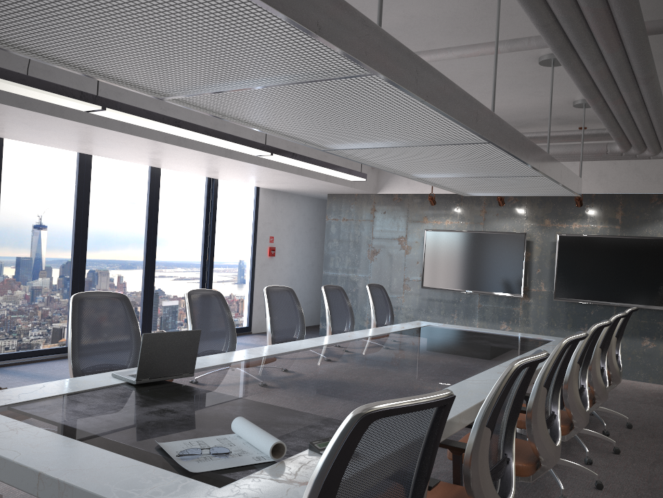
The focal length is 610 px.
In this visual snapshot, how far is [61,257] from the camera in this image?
298 inches

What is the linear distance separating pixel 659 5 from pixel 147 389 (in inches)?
164

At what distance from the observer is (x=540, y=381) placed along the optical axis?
3.10 m

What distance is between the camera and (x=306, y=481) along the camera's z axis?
2.01 metres

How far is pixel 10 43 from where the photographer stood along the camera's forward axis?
258cm

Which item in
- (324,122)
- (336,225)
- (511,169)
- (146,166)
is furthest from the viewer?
(336,225)

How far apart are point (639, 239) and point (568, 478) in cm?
484

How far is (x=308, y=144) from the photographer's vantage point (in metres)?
4.53

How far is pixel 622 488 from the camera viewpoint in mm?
4153

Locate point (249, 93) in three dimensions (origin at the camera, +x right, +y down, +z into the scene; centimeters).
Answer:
(-43, -81, 317)

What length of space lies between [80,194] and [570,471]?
6362 mm

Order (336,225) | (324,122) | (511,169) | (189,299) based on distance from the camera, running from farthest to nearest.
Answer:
1. (336,225)
2. (511,169)
3. (189,299)
4. (324,122)

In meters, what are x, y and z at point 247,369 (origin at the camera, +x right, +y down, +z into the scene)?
(-0.53, 0.76, 3.81)

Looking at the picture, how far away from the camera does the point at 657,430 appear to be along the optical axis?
571 cm

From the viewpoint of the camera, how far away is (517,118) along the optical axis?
25.4ft

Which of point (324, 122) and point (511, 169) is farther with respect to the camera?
point (511, 169)

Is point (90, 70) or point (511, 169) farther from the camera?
point (511, 169)

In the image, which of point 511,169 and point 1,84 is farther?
point 511,169

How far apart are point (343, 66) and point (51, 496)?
6.40ft

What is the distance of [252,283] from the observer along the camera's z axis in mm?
10606

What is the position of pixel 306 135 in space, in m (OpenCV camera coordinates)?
(-0.17, -0.79, 4.26)

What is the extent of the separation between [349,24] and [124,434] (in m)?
1.85

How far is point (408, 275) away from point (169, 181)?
4.06 m
